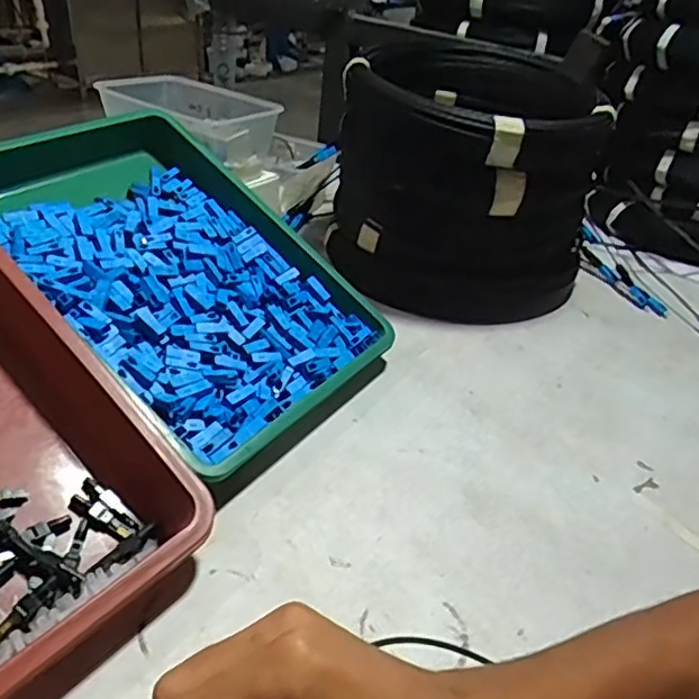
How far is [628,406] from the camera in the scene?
55.2 centimetres

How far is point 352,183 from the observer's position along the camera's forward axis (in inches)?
26.32

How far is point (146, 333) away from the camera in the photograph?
1.543 feet

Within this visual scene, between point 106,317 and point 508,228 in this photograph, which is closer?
point 106,317

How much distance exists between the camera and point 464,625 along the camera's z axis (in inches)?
14.34

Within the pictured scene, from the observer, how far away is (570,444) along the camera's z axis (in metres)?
0.505

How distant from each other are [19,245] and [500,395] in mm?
393

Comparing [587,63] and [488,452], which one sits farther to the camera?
[587,63]

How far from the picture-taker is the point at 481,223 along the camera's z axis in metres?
0.591

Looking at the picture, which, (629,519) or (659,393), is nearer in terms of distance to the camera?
(629,519)

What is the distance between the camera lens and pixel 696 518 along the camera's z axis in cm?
44.4

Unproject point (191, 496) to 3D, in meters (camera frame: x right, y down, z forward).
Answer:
(-0.090, 0.084, 0.371)

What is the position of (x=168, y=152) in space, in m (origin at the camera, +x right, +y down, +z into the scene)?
(-0.169, -0.184, 0.607)

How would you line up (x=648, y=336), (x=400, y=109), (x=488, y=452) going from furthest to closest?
(x=648, y=336) > (x=400, y=109) > (x=488, y=452)

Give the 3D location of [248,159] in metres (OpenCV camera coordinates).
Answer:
(-0.106, -0.200, 0.684)

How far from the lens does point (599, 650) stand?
0.272 m

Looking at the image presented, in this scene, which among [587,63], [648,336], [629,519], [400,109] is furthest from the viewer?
[587,63]

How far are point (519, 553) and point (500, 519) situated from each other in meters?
0.028

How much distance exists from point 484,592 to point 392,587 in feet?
0.179

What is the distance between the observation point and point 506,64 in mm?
722

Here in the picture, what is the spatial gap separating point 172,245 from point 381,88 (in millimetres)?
228

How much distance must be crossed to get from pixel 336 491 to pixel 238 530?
0.073m

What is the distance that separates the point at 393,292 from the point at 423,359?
0.101 meters
